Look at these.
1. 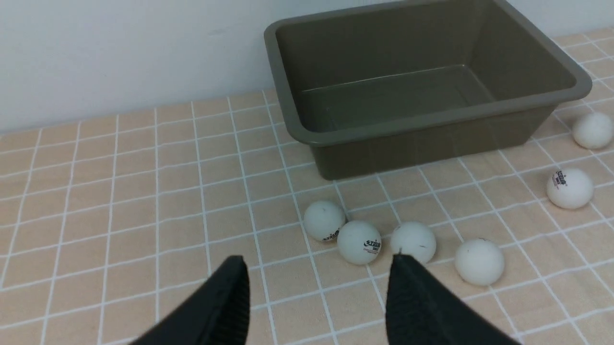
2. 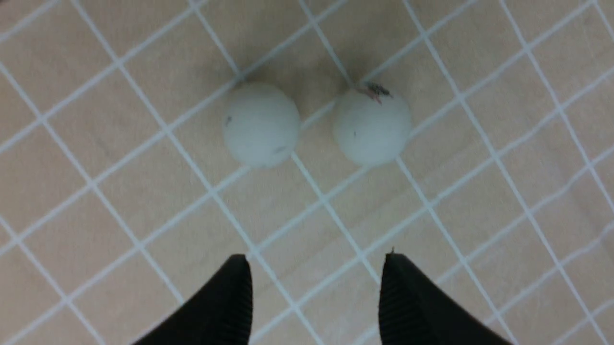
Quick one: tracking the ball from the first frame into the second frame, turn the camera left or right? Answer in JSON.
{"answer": "left"}

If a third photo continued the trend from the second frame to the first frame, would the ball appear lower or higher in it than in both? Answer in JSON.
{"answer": "lower"}

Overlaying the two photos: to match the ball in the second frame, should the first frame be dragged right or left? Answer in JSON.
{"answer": "left"}

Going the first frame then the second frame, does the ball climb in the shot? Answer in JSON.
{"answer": "yes"}

